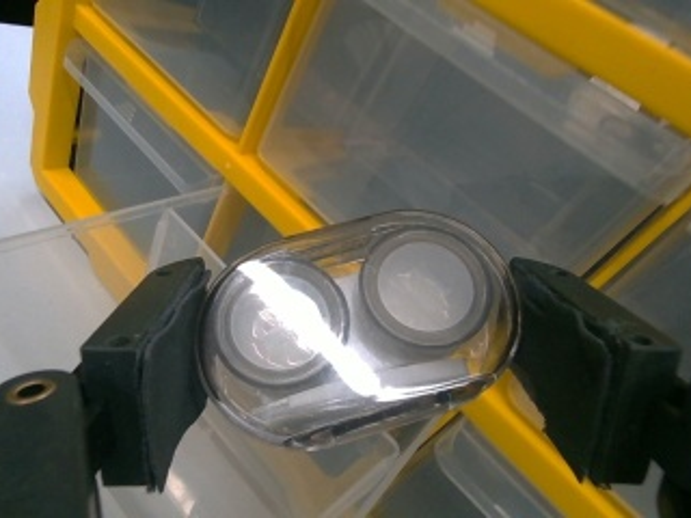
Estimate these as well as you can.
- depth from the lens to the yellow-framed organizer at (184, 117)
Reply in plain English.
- Along the camera's viewing axis, the yellow-framed organizer at (184, 117) is 190 millimeters out.
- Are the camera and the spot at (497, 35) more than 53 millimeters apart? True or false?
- True.
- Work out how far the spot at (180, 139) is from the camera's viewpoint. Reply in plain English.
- The depth of the spot at (180, 139) is 196 millimeters.
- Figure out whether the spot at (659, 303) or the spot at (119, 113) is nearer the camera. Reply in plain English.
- Looking at the spot at (119, 113) and the spot at (659, 303), what sits nearer the lens is the spot at (659, 303).
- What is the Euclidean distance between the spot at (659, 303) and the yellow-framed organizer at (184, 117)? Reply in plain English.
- In the real scene, the spot at (659, 303) and the yellow-framed organizer at (184, 117) are separated by 174 millimeters, point to point.
